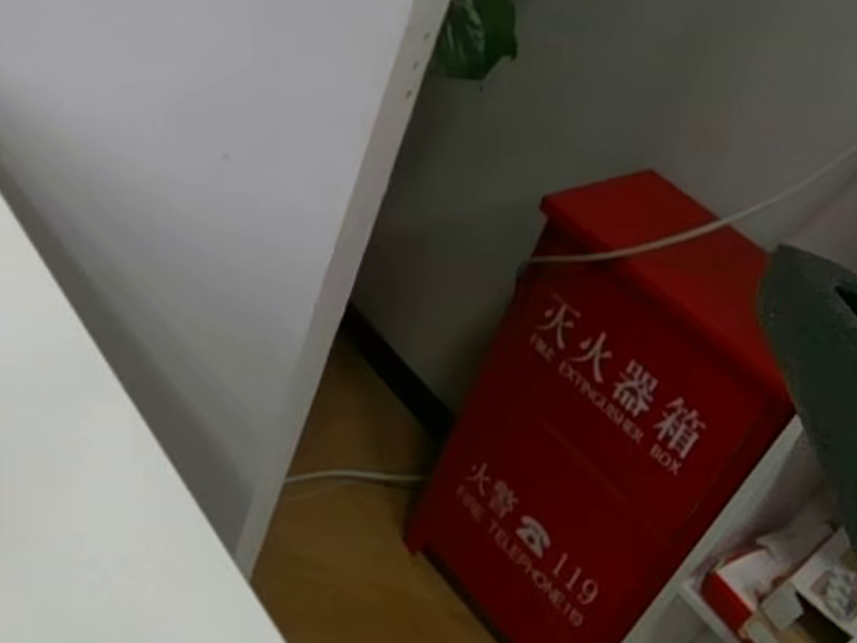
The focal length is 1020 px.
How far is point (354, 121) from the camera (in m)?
0.481
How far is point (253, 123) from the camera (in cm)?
52.9
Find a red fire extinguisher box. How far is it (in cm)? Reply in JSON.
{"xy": [626, 410], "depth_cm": 107.4}
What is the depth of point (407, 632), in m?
1.323
